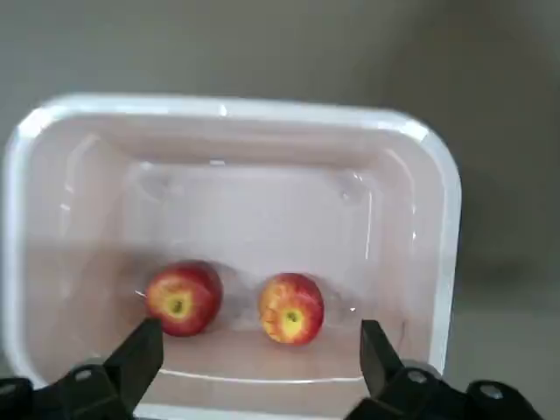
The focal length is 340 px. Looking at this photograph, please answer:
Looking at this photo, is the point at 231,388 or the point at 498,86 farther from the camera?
the point at 498,86

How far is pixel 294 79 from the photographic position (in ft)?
1.22

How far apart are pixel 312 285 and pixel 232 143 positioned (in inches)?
6.38

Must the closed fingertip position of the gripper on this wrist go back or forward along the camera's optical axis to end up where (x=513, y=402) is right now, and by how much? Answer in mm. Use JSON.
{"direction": "back", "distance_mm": 71}

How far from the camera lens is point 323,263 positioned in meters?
0.38

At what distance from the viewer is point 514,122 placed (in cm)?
36.7

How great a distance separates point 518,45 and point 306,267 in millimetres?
331

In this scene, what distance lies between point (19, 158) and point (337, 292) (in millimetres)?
317

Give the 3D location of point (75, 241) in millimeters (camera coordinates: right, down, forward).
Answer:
(-187, 25, 306)

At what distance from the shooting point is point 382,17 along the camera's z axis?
36.5cm

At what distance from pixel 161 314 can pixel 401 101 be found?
33.3 centimetres

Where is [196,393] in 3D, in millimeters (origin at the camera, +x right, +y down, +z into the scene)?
(-67, 141, 266)

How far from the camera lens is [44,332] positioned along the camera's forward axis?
10.49 inches

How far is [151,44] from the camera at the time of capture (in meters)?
0.38

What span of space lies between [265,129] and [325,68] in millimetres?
153

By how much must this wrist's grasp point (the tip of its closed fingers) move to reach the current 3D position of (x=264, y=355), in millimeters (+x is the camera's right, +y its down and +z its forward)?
(-8, 86, 172)

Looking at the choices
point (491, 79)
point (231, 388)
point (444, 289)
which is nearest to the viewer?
point (444, 289)

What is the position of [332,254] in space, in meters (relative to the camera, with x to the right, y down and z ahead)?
(0.058, 0.044, 0.383)

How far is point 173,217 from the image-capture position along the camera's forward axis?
0.39 metres

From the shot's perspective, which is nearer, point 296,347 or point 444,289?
point 444,289

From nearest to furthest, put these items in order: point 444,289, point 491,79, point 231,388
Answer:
point 444,289 < point 231,388 < point 491,79

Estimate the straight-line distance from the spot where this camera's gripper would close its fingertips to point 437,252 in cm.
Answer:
14.5

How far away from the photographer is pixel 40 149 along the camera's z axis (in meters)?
0.25

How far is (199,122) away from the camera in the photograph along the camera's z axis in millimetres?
257

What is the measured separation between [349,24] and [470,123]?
170 mm

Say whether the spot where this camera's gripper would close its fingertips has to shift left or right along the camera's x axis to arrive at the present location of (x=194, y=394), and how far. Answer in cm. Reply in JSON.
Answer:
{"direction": "left", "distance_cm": 6.0}

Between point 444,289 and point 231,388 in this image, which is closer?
point 444,289
